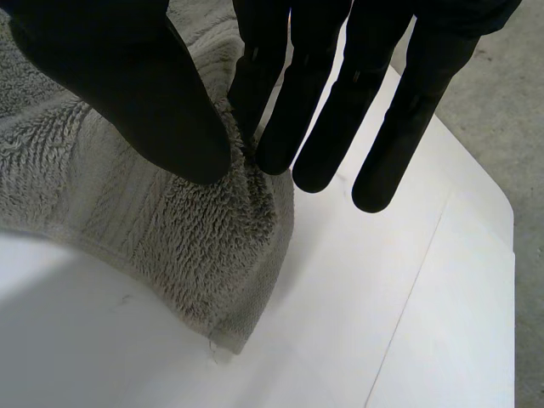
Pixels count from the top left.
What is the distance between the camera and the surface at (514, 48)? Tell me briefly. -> Measured from the camera, the surface at (514, 48) is 494 mm away.
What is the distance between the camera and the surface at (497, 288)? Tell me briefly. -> Measured from the camera, the surface at (497, 288) is 364 mm away.
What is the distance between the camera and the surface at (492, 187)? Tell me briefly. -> Measured from the camera, the surface at (492, 187) is 556 mm away.
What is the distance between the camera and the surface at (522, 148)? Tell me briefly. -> Measured from the camera, the surface at (522, 148) is 541 mm away.
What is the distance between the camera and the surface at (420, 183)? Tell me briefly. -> Measured from the camera, the surface at (420, 183) is 393 mm away.
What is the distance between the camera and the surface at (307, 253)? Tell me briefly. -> Measured from the camera, the surface at (307, 253) is 232 mm away.
